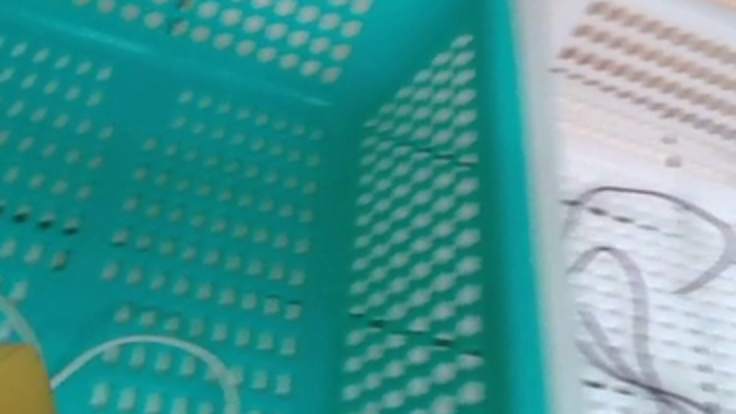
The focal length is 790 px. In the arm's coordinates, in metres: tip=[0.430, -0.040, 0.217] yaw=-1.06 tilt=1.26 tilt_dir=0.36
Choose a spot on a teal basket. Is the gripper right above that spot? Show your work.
Teal basket: at (137, 75)
Where the gripper would land: below the picture
Offset right in the picture ≈ -0.053 m
Offset up in the picture ≈ 0.211 m
Picture right, in the arm's axes = (cos(yaw), sin(yaw)) = (cos(-1.06), sin(-1.06)) = (0.489, -0.872)
Picture up, in the arm's axes = (-sin(yaw), cos(yaw)) = (0.872, 0.489)
Move = offset right × picture right + offset up × picture up = -0.053 × (0.489, -0.872) + 0.211 × (0.872, 0.489) = (0.158, 0.149) m
Target = tip + move = (0.430, -0.040) + (0.158, 0.149) = (0.588, 0.109) m
Length of the move = √(0.158² + 0.149²) = 0.217 m
Lined up (within 0.02 m)? 0.217 ≥ 0.02, so no
